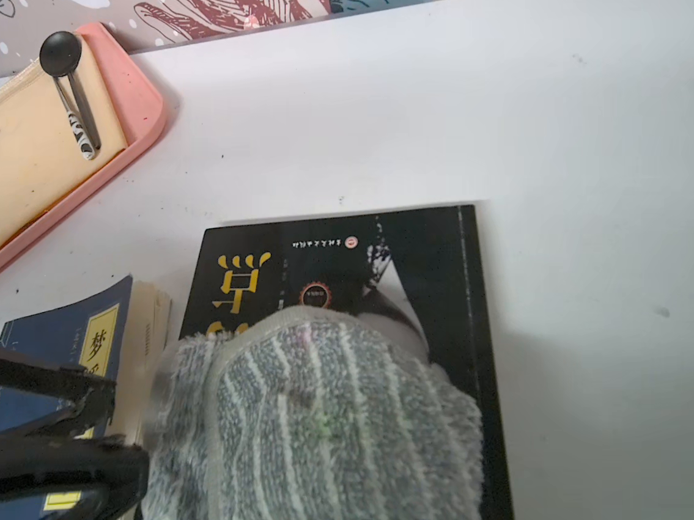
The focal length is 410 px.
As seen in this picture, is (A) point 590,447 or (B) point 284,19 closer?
(A) point 590,447

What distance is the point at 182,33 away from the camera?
13.81 inches

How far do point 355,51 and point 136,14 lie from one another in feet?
0.717

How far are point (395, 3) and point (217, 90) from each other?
14.0cm

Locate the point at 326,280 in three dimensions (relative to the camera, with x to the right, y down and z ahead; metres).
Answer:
(-0.011, 0.008, 0.184)

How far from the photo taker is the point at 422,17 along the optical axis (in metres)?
0.281

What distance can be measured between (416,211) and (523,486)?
103 millimetres

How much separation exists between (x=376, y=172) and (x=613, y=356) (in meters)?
0.117

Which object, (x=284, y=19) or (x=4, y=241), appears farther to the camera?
(x=284, y=19)

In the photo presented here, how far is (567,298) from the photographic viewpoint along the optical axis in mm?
164

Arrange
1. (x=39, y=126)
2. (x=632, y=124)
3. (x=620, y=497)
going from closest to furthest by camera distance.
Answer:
(x=620, y=497)
(x=632, y=124)
(x=39, y=126)

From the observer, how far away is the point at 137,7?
331mm

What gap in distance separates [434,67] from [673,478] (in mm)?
203

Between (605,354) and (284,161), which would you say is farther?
(284,161)

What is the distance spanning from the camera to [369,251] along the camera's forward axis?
0.612 ft

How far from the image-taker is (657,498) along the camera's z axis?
14.6 cm

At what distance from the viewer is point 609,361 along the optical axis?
0.157 m

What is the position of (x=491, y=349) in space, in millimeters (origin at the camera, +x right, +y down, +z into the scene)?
(50, 30, 164)

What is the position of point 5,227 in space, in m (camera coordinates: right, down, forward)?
(-0.241, -0.022, 0.248)

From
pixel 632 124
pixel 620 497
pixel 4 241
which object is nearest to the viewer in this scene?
pixel 620 497

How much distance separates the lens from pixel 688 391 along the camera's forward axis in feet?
0.498

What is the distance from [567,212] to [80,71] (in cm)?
37.2

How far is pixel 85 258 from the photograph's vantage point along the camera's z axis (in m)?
0.232
